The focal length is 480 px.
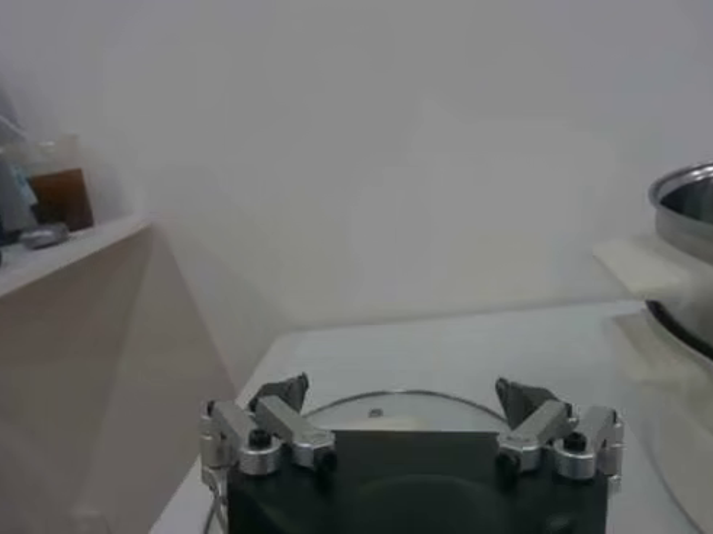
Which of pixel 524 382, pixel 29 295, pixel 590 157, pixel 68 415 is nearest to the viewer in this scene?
pixel 524 382

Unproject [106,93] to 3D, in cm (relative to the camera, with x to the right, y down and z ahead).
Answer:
(-34.0, -23.7, 67.0)

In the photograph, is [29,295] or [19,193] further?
[29,295]

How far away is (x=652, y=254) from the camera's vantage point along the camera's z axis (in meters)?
0.270

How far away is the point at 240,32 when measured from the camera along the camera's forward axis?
23.97 inches

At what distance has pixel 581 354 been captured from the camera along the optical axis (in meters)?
0.521

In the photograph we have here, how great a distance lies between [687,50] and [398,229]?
397mm

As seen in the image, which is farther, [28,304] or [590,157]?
[28,304]

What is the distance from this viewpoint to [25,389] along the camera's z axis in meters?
0.885

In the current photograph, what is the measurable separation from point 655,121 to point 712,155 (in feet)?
0.268

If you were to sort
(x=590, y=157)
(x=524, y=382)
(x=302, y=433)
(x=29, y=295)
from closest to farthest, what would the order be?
1. (x=302, y=433)
2. (x=524, y=382)
3. (x=590, y=157)
4. (x=29, y=295)

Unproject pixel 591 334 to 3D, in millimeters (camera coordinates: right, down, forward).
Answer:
(283, 81, 556)

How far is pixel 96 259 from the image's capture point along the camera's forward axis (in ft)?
2.500

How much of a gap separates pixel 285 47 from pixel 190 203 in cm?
25.7

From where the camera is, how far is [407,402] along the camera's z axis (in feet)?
1.649

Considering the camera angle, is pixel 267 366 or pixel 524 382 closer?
pixel 524 382

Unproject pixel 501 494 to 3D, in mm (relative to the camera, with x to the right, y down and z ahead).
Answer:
(41, 63, 130)

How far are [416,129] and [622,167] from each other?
0.261 metres

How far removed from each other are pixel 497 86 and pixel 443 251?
22.1 cm

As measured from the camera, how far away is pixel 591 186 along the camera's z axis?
0.585 metres

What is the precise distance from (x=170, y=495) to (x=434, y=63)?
877 millimetres

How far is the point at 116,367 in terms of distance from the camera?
0.831 meters

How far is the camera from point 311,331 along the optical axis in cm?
73.0
